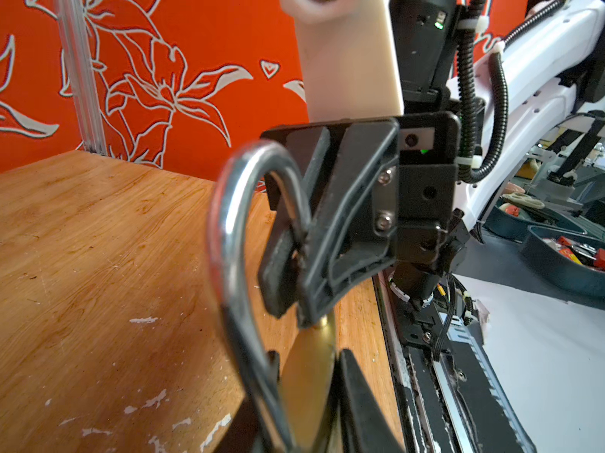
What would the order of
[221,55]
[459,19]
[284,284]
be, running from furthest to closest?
[221,55], [459,19], [284,284]

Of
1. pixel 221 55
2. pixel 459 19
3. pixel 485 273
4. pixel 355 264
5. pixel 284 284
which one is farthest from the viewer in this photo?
pixel 221 55

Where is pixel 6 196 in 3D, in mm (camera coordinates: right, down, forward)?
(-493, -47, 431)

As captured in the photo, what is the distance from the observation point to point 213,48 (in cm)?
56.0

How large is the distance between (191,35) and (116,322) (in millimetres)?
561

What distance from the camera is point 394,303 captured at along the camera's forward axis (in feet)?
1.269

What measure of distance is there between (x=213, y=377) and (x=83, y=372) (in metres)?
0.119

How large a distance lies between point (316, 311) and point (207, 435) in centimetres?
22.8

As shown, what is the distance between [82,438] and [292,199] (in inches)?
10.85

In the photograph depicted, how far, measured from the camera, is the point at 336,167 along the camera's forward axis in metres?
0.095

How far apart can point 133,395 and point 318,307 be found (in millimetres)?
259

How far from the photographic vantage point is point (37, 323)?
0.275m

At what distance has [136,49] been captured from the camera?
1.895 ft

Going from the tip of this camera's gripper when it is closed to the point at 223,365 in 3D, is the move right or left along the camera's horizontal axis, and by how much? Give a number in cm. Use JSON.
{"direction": "left", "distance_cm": 8.4}

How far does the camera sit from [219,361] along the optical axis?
27.8 centimetres

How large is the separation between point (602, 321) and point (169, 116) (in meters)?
0.995

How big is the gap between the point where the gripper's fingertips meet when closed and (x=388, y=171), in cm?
8.0

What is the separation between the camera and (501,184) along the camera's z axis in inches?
13.83

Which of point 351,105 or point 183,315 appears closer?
point 351,105

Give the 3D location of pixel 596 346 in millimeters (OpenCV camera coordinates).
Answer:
(467, 179, 400)

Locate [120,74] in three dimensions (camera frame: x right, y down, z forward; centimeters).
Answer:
(-43.6, -34.2, 60.6)

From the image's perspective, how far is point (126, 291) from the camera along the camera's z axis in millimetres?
326

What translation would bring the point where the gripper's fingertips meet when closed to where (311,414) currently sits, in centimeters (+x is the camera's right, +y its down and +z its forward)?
(0.1, 0.0, -2.5)

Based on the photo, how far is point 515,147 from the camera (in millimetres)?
297

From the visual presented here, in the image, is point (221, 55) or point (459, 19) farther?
point (221, 55)

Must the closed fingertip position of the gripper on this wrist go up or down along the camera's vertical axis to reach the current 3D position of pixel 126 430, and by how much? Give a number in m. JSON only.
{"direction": "down", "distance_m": 0.110}

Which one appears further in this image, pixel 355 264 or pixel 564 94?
pixel 564 94
